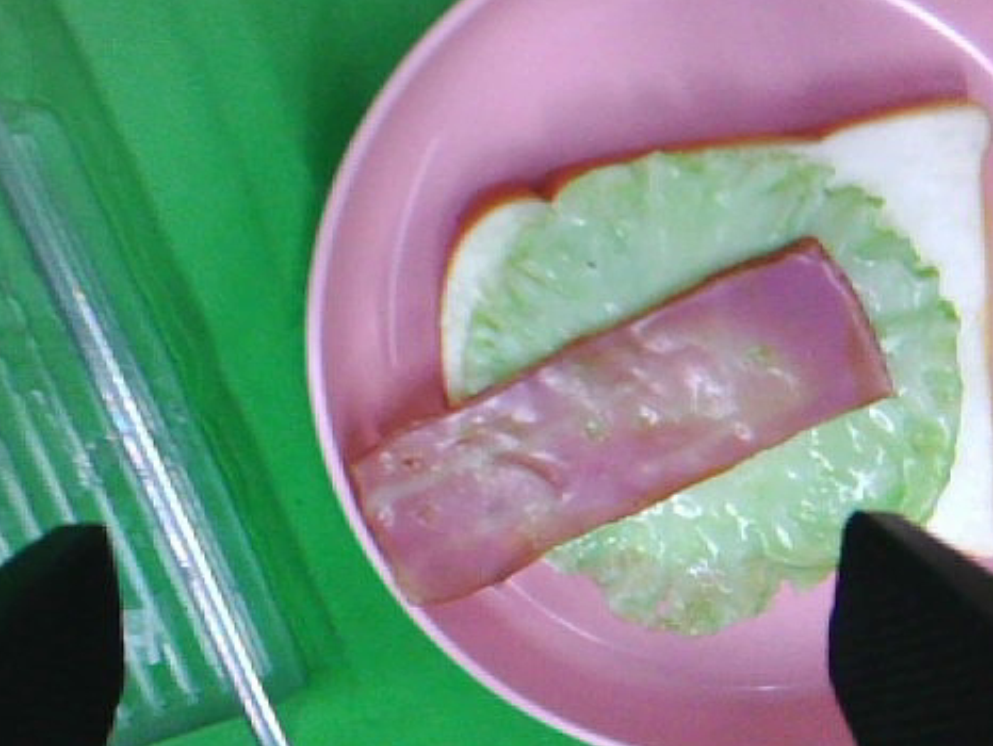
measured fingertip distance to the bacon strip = 13.2 cm.
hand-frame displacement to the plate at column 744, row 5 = 6.5 cm right, 5.3 cm up and 15.3 cm forward.
